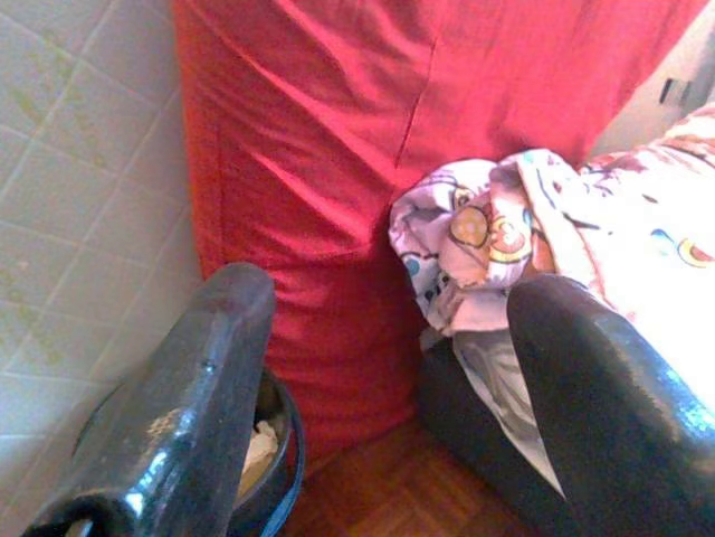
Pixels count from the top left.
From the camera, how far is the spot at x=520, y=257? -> 60 centimeters.
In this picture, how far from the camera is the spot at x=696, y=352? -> 53 centimeters.
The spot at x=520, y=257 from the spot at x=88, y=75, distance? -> 58 centimeters.
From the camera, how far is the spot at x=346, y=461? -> 88 centimeters.
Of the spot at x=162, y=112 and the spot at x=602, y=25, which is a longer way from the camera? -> The spot at x=602, y=25.
